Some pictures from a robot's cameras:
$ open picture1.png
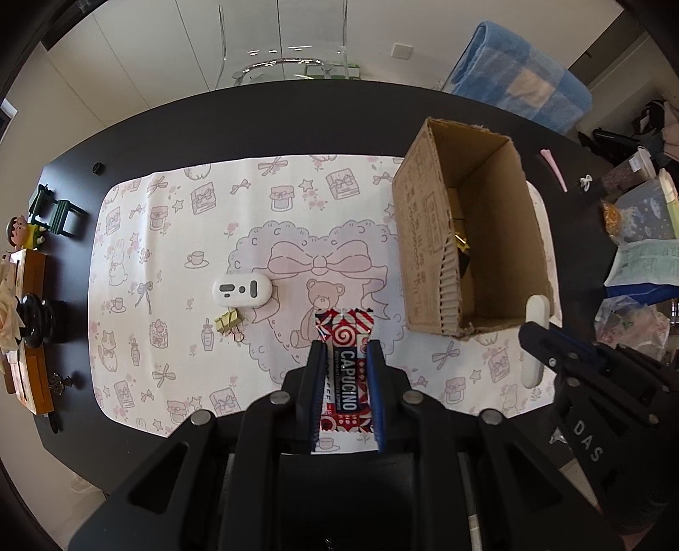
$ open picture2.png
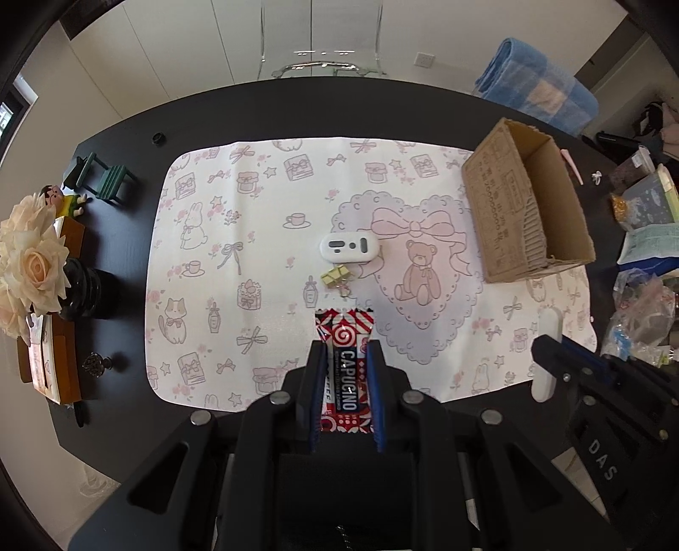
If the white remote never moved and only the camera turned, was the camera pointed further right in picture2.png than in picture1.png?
no
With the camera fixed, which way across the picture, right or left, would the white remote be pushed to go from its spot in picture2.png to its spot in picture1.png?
left
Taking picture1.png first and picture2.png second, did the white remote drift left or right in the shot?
right
